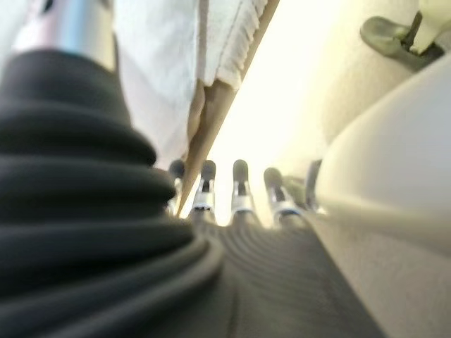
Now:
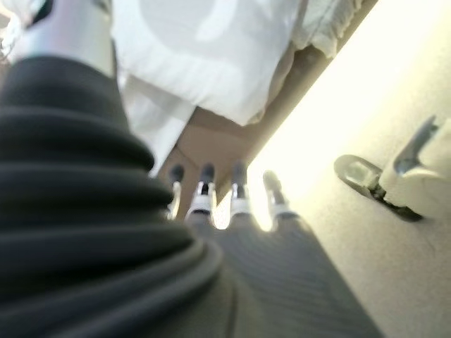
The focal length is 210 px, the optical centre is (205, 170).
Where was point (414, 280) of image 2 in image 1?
[345, 269]
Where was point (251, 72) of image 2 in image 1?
[165, 118]
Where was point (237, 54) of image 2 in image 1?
[146, 102]
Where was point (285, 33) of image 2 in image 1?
[190, 77]
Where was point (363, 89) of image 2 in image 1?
[268, 108]
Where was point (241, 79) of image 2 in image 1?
[156, 127]
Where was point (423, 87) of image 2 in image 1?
[314, 102]
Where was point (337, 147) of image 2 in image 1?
[259, 163]
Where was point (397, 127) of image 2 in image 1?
[302, 139]
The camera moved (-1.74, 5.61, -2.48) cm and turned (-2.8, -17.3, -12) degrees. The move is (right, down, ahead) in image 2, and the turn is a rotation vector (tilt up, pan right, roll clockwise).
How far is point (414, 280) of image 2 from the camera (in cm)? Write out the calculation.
Match in image 1: (345, 269)
Lens distortion: too large to triangulate
Depth ≈ 37.7 cm
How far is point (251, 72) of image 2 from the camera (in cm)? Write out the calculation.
Match in image 1: (165, 118)
Lens distortion: small
Corrected for the turn = (165, 118) rotated by (2.8, 17.3, 12) degrees = (241, 107)
Shift in y = 107 − 72 = 35 px
Pixels from centre = 107 − 170 = -63 px
Depth = (focal length × move down − pixels from centre × move ahead) ÷ shift = (210 × 5.61 − (-63) × (-2.48)) ÷ 35 = (1178.1 − 156.24) ÷ 35 = 1021.86 ÷ 35 = 29.2 cm
